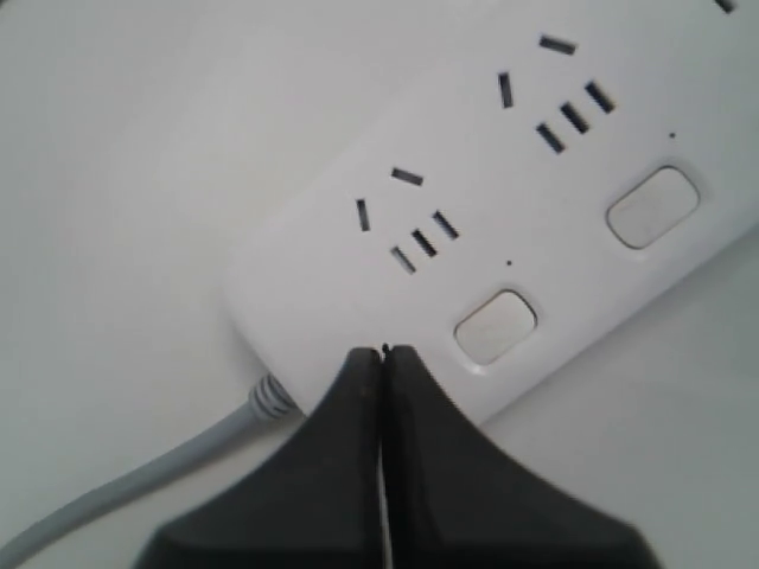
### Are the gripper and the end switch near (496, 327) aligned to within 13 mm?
no

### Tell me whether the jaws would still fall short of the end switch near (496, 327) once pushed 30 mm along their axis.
no

